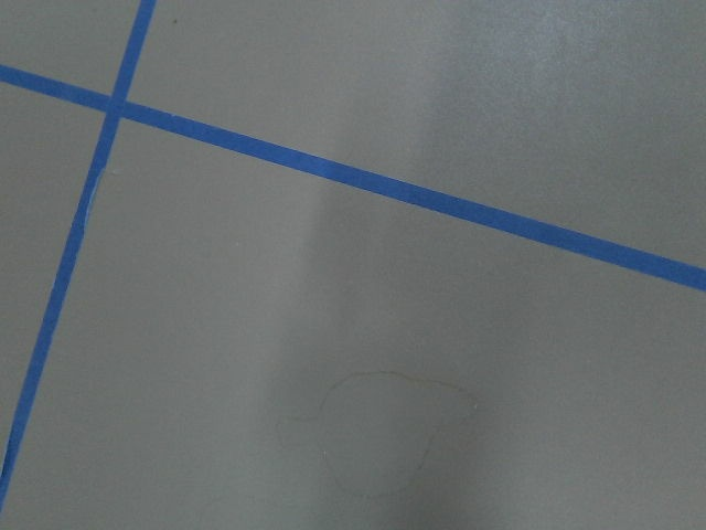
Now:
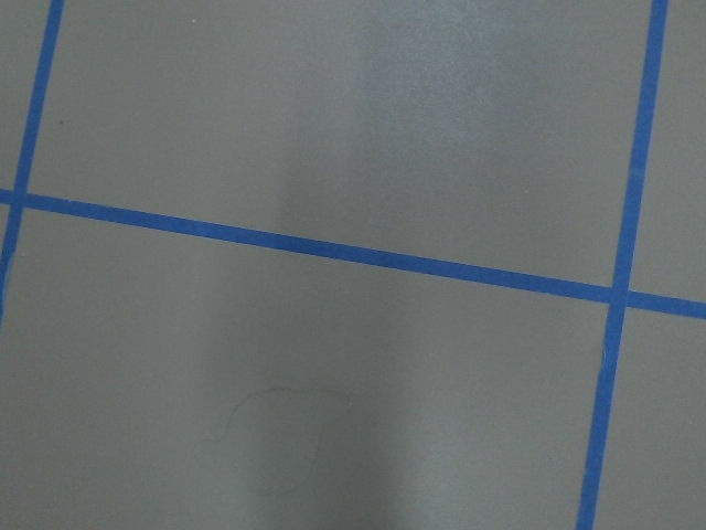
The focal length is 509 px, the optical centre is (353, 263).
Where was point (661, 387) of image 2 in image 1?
out of view
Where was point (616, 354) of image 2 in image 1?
out of view
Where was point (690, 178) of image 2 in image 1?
out of view
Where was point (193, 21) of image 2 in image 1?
out of view
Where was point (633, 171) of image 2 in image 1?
out of view
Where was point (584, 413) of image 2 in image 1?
out of view
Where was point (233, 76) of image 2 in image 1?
out of view
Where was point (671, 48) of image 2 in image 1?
out of view
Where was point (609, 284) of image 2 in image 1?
out of view
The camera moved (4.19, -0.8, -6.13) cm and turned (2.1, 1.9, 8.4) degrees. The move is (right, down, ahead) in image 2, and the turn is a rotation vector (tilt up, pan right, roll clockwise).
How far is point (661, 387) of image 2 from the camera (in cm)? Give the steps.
Match in image 1: out of view, so can't triangulate
Estimated depth ≈ 31.1 cm
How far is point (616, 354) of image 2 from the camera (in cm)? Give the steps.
Match in image 1: out of view, so can't triangulate
Estimated depth ≈ 31.5 cm
